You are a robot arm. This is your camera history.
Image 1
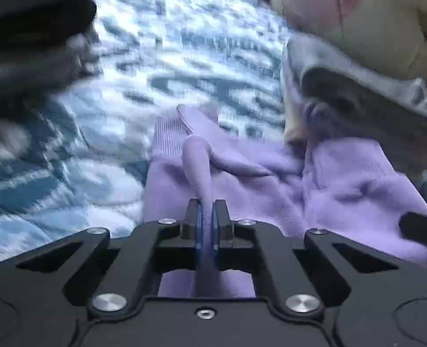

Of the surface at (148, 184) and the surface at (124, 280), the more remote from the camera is the surface at (148, 184).
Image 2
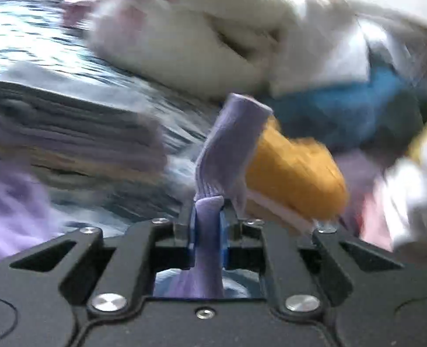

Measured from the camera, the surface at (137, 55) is 80 cm away.
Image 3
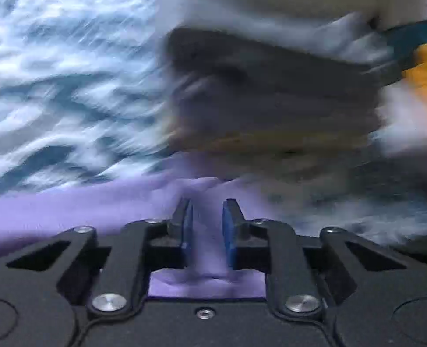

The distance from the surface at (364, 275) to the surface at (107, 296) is 6 cm.
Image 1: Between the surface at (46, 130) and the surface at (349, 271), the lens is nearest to the surface at (349, 271).
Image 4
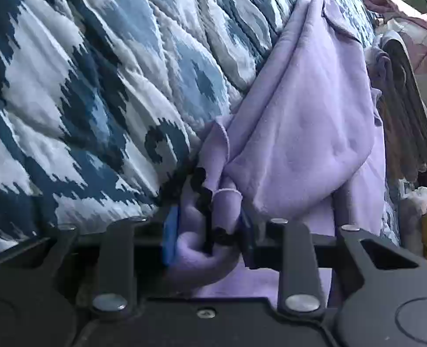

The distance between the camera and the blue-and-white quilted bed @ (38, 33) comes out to 10 cm.
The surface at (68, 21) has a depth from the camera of 11 cm.
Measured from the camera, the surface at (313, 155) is 20 cm away.
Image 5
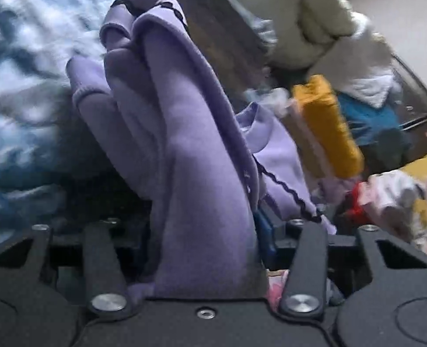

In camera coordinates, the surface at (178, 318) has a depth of 6 cm.
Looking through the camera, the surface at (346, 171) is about 59 cm away.
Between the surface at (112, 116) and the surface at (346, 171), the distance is 54 cm.
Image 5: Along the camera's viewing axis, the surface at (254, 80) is 59 cm out.
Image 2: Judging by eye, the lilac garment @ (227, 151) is 15 cm from the camera.
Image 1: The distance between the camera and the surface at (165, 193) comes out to 22 cm.
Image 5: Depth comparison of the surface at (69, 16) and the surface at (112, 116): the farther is the surface at (69, 16).
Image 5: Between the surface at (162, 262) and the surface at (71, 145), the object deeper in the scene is the surface at (71, 145).
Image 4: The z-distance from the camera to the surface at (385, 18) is 100 cm.
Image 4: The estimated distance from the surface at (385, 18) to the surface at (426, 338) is 128 cm.
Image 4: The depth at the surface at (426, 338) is 5 cm.
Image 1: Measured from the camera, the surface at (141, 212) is 22 cm away.
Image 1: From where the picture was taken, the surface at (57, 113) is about 25 cm away.
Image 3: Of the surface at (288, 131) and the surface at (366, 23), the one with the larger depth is the surface at (366, 23).
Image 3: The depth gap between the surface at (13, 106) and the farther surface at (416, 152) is 13 cm.
